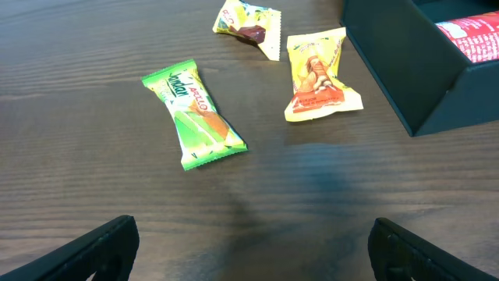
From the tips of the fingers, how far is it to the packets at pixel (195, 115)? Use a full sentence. The straight-line distance between the gripper tips and the packets at pixel (195, 115) is 14.8 centimetres.
